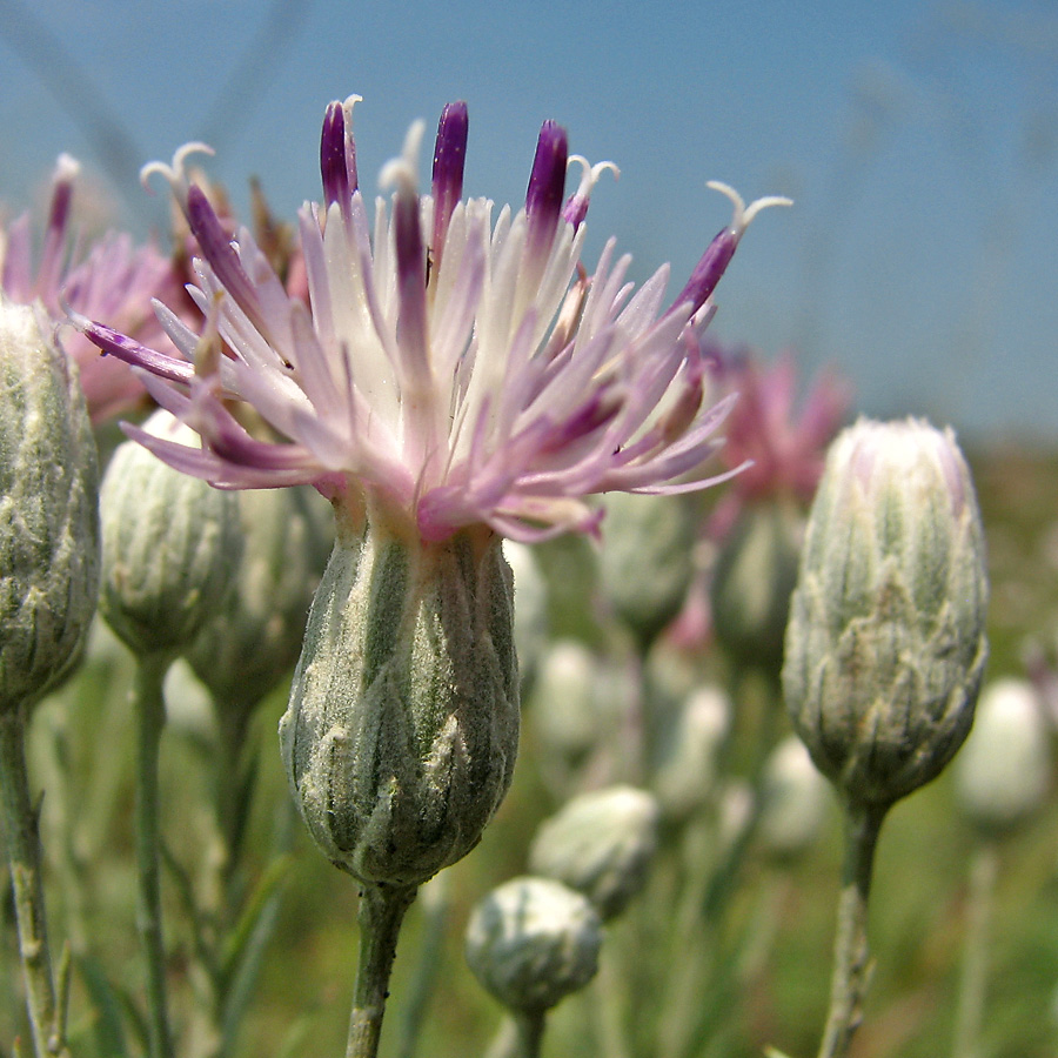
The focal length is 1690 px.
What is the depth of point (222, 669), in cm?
8.1
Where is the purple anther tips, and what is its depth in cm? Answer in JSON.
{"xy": [448, 169], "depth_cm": 6.5}
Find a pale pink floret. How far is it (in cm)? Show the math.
Location: (441, 354)
Edges: (79, 321), (728, 401)
Span in the image = sqrt((728 - 79)**2 + (401 - 321)**2) = 654 px
Physical span ~ 2.3 cm
Distance from the camera = focal length * physical span / span in the image = 1690 * 2.3 / 654 = 5.9 cm
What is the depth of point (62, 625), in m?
0.062
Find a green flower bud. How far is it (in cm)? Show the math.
Location: (889, 610)
Edges: (871, 804), (903, 423)
Span in the image = sqrt((903 - 871)**2 + (804 - 423)**2) = 382 px
Physical span ~ 1.5 cm
Distance from the camera = focal length * physical span / span in the image = 1690 * 1.5 / 382 = 6.6 cm
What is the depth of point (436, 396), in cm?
5.8
